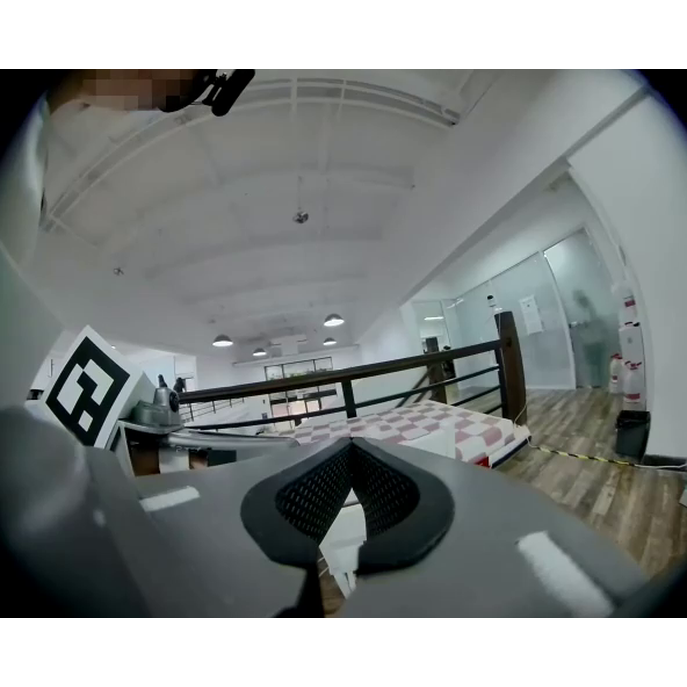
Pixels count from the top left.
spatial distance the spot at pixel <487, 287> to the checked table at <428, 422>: 3.97 m.
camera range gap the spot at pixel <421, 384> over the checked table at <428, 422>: 2.01 m.
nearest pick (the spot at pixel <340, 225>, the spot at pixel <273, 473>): The spot at pixel <273, 473>.
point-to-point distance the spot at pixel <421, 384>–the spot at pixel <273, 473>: 2.96 m.
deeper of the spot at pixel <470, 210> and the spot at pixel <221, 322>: The spot at pixel <221, 322>.
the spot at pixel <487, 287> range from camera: 3.03 m.
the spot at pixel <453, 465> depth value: 0.06 m.
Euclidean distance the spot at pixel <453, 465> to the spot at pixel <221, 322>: 6.19 m.
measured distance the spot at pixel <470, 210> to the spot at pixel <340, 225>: 2.25 m.
